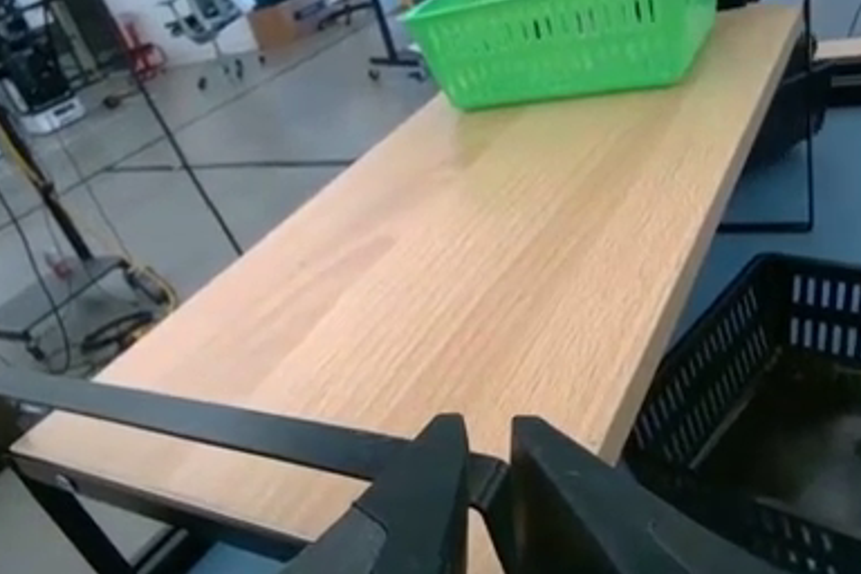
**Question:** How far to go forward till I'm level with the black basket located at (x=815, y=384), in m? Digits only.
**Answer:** 0.237

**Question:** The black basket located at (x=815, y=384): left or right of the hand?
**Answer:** right

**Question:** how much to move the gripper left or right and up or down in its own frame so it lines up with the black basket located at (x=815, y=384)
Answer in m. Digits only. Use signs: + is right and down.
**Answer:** (0.184, 0.097)

